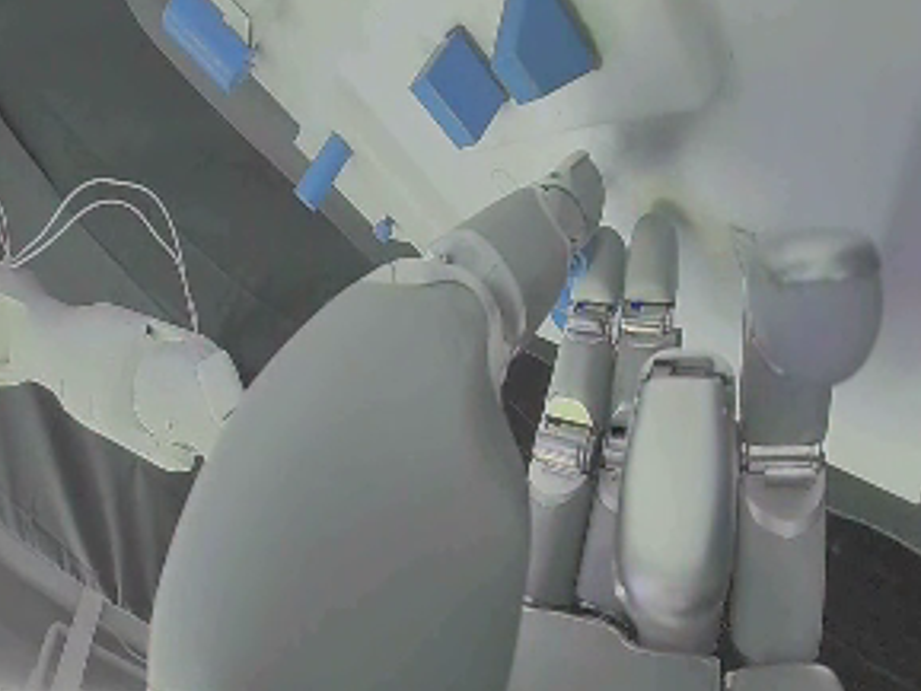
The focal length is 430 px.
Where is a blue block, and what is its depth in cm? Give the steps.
Pixel: (460, 90)
Opposite edges: (435, 56), (486, 121)
Size in pixels = √((486 - 435)² + (121 - 56)²) = 83 px
Actual size ≈ 2.0 cm
Depth = focal length · actual size / size in pixels = 430 · 2.0 / 83 = 10.4 cm
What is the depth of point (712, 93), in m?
0.074
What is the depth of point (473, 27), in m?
0.101
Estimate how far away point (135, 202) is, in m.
0.815
